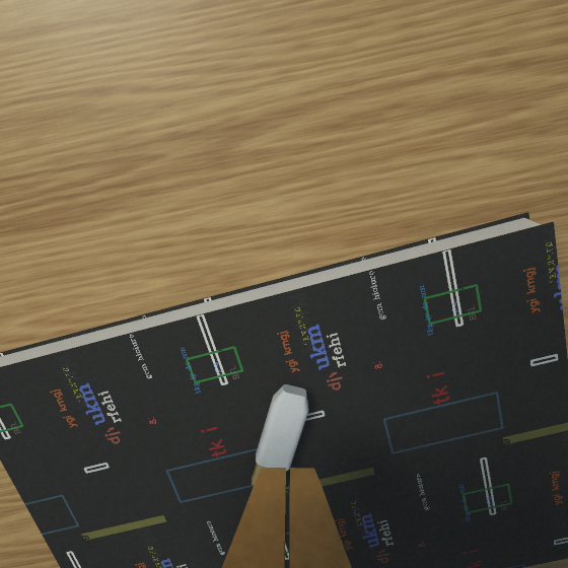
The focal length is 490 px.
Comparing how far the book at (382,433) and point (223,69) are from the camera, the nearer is point (223,69).
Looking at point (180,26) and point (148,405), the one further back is point (148,405).
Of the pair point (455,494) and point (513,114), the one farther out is point (455,494).
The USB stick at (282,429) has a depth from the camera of 19 centimeters.
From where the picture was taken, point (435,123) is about 18 centimeters away.
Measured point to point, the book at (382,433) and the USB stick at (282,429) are 4 centimeters apart.
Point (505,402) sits 20 centimeters from the camera.
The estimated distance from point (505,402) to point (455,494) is 5 centimeters.
